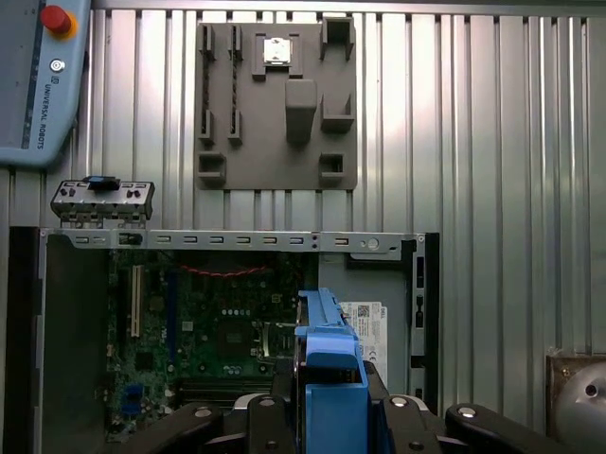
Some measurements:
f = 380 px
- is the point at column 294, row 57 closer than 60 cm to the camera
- Yep.
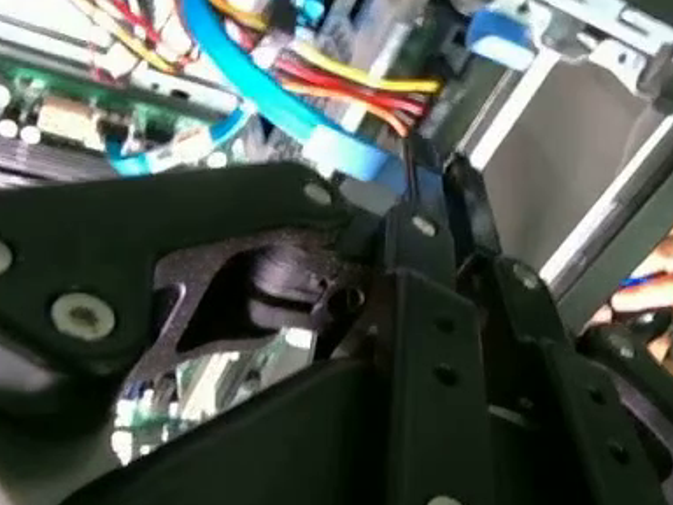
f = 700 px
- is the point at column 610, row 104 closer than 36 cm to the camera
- Yep.
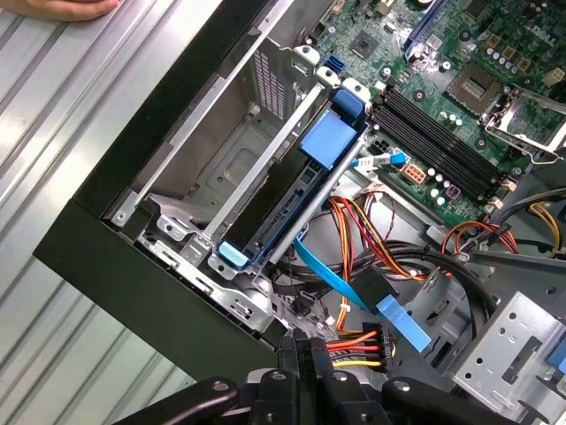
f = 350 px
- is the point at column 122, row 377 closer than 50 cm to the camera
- Yep.
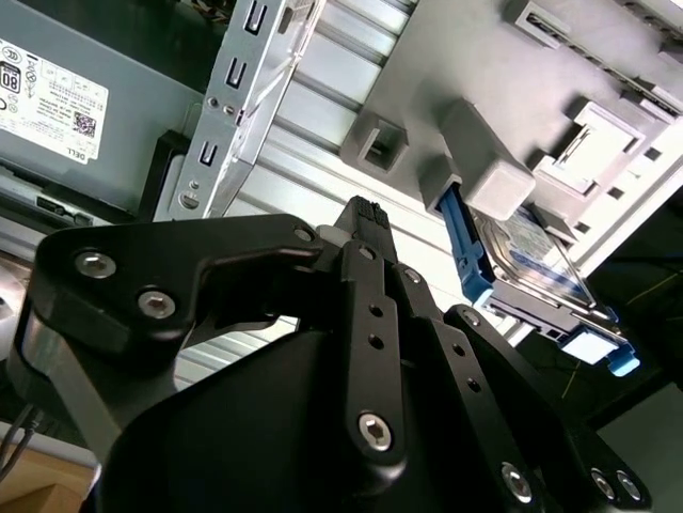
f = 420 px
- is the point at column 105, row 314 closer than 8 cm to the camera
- Yep.
